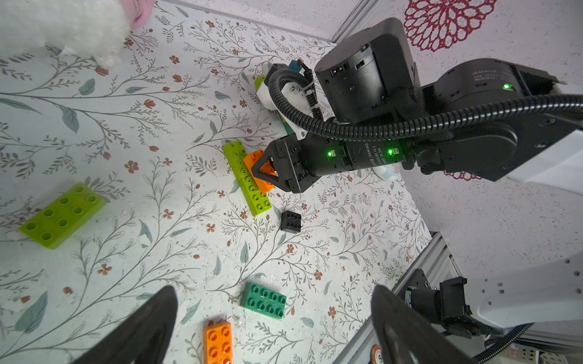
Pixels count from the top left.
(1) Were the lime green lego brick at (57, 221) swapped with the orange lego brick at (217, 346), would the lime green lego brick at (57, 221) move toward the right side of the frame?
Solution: yes
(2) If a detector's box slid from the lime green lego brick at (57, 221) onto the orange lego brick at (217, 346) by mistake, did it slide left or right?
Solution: right
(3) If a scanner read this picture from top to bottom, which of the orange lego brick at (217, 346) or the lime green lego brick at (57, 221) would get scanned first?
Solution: the lime green lego brick
